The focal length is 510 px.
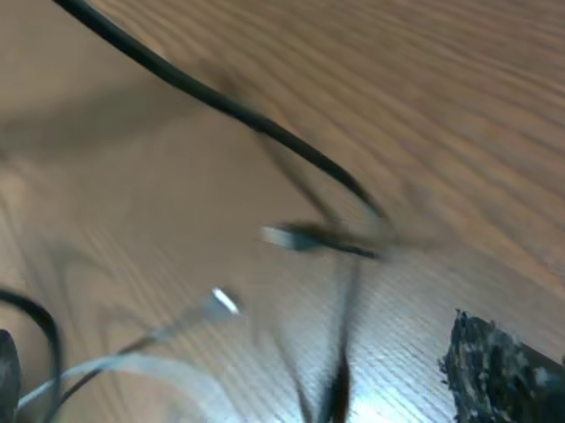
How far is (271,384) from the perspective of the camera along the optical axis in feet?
1.092

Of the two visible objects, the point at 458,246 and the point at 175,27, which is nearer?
the point at 458,246

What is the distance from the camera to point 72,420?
43.1 cm

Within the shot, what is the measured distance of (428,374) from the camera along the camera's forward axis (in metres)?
0.284

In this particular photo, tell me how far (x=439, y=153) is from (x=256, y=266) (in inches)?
5.52

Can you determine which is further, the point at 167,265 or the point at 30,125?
the point at 30,125

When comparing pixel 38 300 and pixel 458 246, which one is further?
pixel 38 300

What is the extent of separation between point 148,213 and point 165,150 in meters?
0.057

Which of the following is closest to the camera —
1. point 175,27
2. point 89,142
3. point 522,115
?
point 522,115

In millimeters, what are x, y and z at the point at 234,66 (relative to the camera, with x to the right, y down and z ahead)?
(-39, -116, 396)

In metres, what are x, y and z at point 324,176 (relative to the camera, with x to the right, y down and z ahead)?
(0.026, -0.023, 0.337)

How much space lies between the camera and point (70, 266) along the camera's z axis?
46.9cm

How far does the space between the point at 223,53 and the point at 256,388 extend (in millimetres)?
256

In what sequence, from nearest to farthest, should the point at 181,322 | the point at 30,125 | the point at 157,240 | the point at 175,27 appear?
the point at 181,322 → the point at 157,240 → the point at 175,27 → the point at 30,125

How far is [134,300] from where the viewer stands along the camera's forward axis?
41.3 cm

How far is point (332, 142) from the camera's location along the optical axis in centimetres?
33.8

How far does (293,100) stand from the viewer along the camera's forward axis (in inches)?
14.22

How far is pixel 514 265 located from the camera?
271 millimetres

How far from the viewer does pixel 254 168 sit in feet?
1.210

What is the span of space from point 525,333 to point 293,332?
0.131 metres

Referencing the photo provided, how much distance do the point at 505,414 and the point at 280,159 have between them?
276 millimetres

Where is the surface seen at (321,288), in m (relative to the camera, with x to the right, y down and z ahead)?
(0.023, 0.048, 0.325)

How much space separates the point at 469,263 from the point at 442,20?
14.5cm
